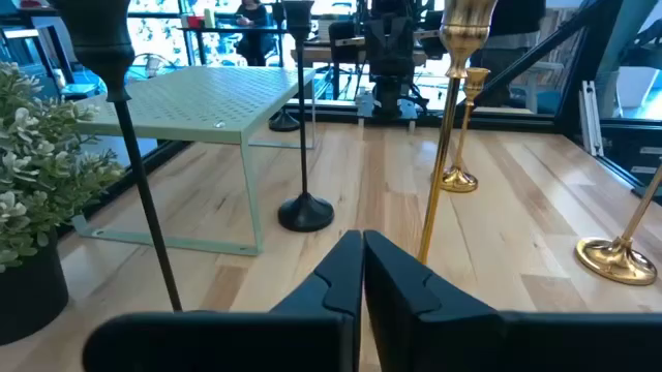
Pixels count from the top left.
### Checking: how far is the spot at (228, 247) from the spot at (353, 124)?
A: 27.2 centimetres
B: 79.2 centimetres
C: 46.4 centimetres
C

### Estimate the real-world distance between the spot at (486, 122) and the spot at (503, 296).
A: 28.6 centimetres
B: 51.4 centimetres
C: 15.9 centimetres
D: 8.8 centimetres
B

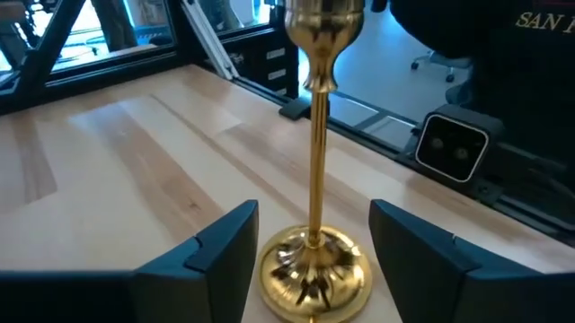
### Checking: how far is the spot at (411, 305) from the spot at (287, 184)?
A: 32.2 centimetres
B: 17.1 centimetres
B

### Estimate the real-world distance between the spot at (283, 152) and the spot at (117, 91).
A: 29.9 centimetres
B: 19.2 centimetres
C: 7.9 centimetres
D: 12.3 centimetres
A

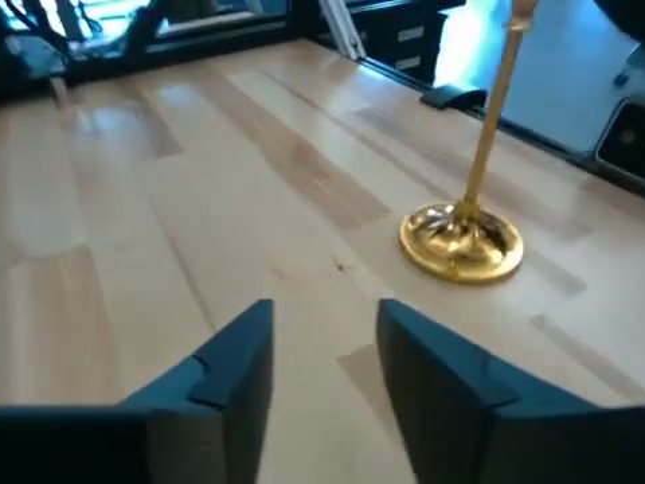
### Checking: how far is the spot at (208, 288) from the spot at (0, 323)?
A: 6.6 centimetres
B: 3.9 centimetres
C: 18.6 centimetres
D: 11.0 centimetres
D

### Estimate the real-world distance between the spot at (171, 53) and the spot at (339, 386).
A: 11.1 centimetres
B: 101.1 centimetres
C: 48.4 centimetres
D: 23.1 centimetres
C

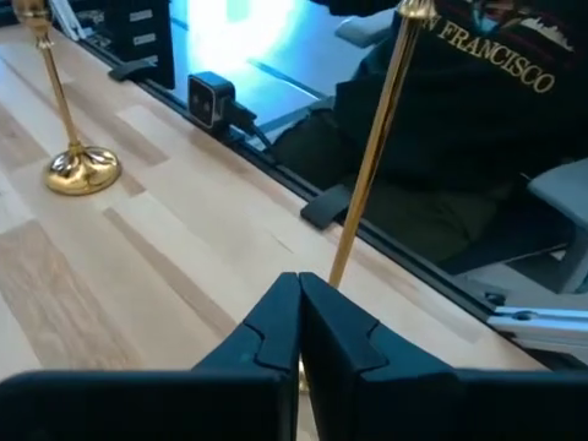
### Checking: how far is the spot at (81, 169) from the spot at (265, 50)?
A: 86.7 centimetres
B: 175.3 centimetres
C: 123.3 centimetres
D: 249.2 centimetres
D

### Estimate the real-world distance between the spot at (494, 330) and the spot at (575, 337).
A: 11.5 centimetres
B: 7.5 centimetres
C: 17.6 centimetres
D: 4.9 centimetres
D

